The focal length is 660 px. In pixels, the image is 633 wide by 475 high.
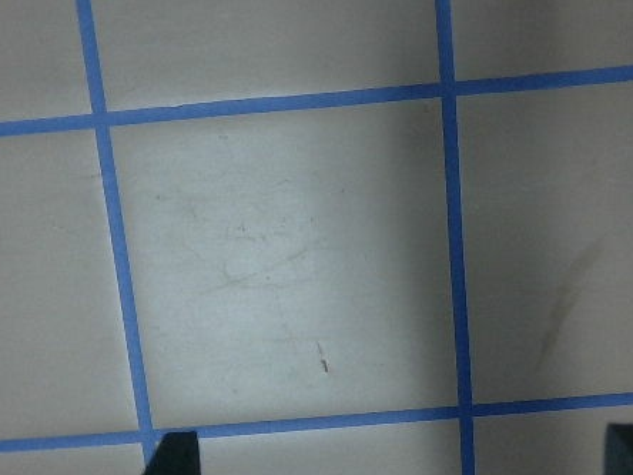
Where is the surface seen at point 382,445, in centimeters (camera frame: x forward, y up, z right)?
(51.2, -15.9, 5.1)

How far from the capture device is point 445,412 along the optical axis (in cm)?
50.3

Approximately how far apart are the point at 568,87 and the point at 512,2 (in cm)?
7.0

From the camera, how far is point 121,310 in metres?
0.500

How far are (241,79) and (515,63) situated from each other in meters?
0.189

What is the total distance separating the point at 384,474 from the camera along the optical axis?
518mm

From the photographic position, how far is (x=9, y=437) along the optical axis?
52.8 centimetres

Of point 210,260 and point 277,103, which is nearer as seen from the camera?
point 277,103

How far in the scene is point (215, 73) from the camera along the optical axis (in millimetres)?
456

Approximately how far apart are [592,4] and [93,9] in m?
0.338

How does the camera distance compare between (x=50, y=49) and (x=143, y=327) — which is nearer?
(x=50, y=49)

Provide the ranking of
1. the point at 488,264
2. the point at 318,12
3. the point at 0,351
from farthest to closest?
the point at 0,351
the point at 488,264
the point at 318,12

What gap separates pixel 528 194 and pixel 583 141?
0.052m

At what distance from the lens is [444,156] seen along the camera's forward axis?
1.507ft

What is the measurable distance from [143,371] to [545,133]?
342mm

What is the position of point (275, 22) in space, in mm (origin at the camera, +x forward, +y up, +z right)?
(446, 147, -28)

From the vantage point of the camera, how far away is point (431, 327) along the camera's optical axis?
48.9 centimetres

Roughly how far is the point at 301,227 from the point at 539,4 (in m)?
0.224

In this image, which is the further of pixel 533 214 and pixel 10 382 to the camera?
pixel 10 382

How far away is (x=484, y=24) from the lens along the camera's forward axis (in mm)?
438

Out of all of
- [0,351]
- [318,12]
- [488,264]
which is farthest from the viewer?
[0,351]

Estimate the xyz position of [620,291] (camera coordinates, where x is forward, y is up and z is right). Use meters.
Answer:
(0.474, -0.039, 0.221)

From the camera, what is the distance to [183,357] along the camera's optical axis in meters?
0.505
